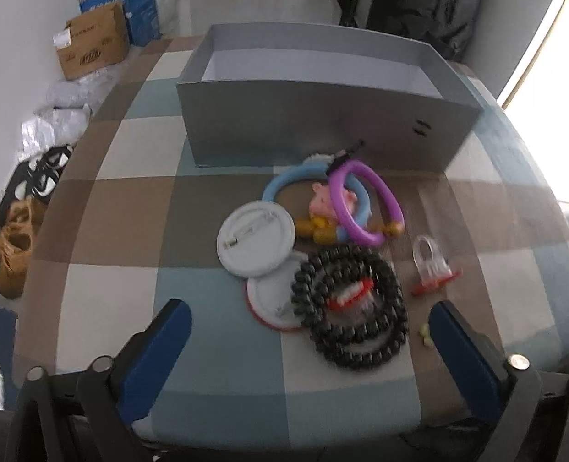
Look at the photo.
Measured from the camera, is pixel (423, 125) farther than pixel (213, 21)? nope
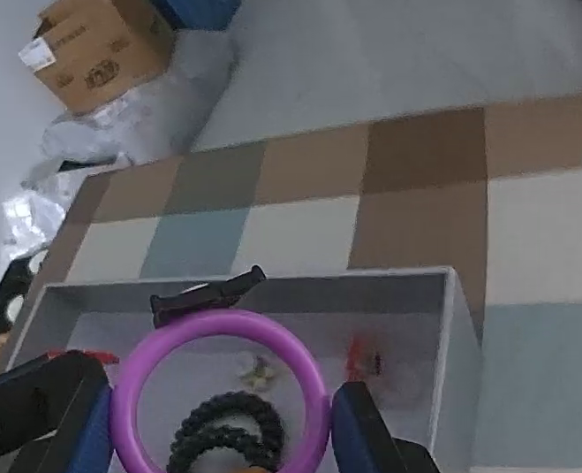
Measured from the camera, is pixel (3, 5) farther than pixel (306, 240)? yep
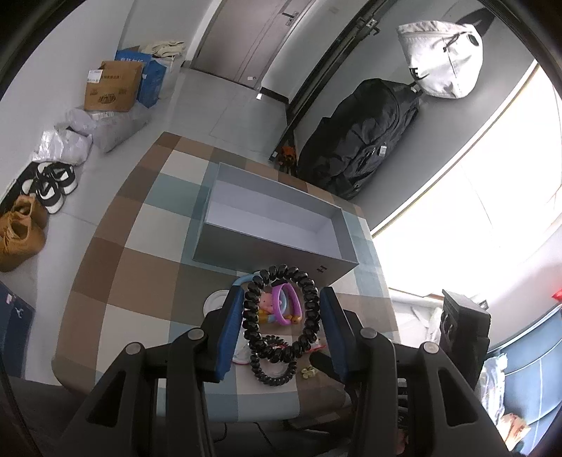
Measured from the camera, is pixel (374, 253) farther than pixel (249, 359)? yep
